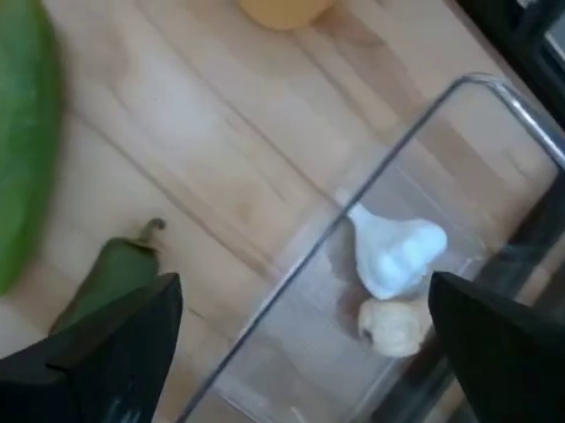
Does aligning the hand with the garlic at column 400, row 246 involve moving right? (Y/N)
Y.

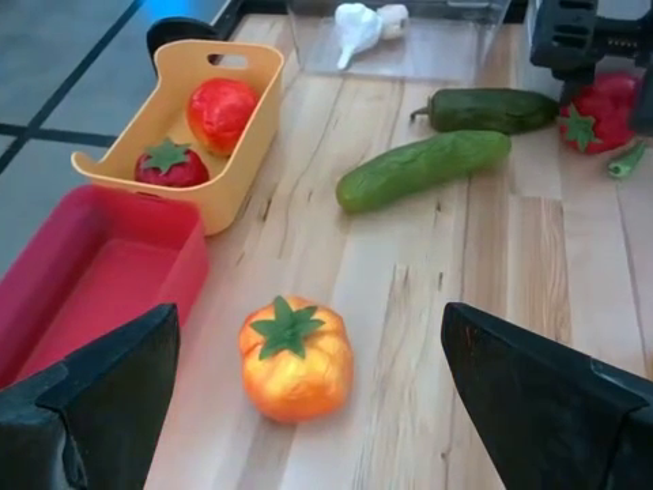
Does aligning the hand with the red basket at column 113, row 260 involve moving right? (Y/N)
N.

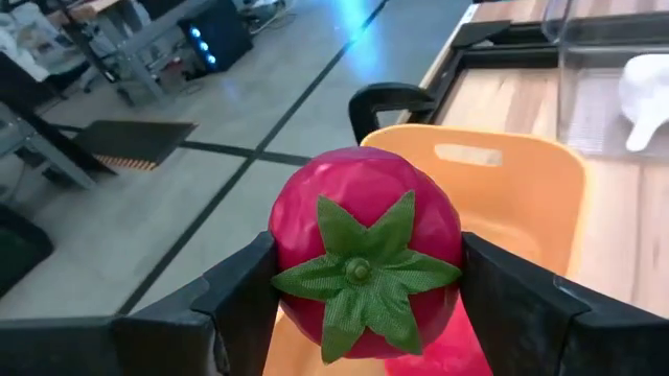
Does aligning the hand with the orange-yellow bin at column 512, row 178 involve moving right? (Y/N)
Y.

